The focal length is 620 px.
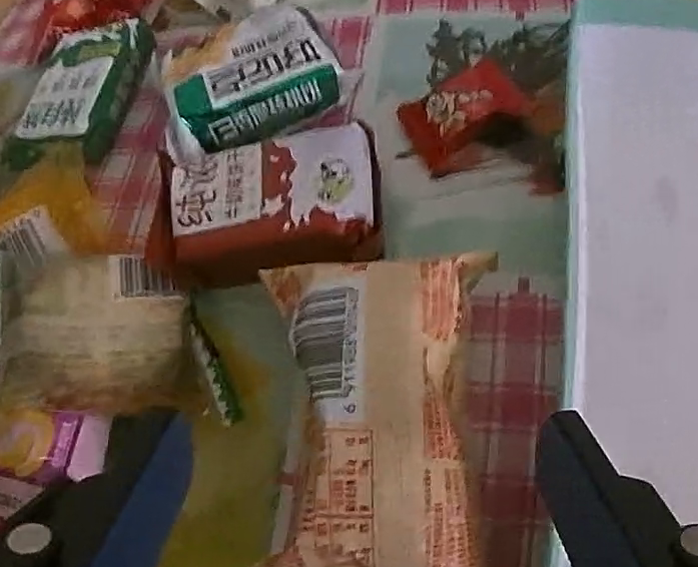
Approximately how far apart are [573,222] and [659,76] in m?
0.091

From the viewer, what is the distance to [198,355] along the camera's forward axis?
181mm

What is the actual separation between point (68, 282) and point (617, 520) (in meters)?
0.164

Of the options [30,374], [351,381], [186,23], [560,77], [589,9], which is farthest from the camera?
[186,23]

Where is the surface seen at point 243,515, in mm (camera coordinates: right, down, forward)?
(-31, 68, 169)

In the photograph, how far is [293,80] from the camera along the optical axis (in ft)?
0.665

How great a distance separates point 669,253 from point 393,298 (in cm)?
9.0

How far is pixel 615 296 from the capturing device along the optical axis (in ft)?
0.553

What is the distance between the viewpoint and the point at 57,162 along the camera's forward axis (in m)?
0.216

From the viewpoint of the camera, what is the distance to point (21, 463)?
0.156m

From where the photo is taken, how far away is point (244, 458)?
176 mm

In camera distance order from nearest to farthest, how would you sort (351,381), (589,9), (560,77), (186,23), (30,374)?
(351,381), (30,374), (589,9), (560,77), (186,23)

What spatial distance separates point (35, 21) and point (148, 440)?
12.66 inches

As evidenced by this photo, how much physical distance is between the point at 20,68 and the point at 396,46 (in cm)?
21.1

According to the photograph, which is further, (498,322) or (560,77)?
(560,77)

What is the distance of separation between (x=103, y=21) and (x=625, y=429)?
289mm

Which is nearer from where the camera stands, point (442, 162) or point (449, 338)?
point (449, 338)

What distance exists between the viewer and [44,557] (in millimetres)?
69

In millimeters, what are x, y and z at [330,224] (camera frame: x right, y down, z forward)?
(-5, -17, 175)

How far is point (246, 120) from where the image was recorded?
20.7 cm

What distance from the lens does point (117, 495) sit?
3.24 inches

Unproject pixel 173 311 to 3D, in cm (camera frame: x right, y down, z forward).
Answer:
(-5.3, 0.9, 18.0)

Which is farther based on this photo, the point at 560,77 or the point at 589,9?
the point at 560,77
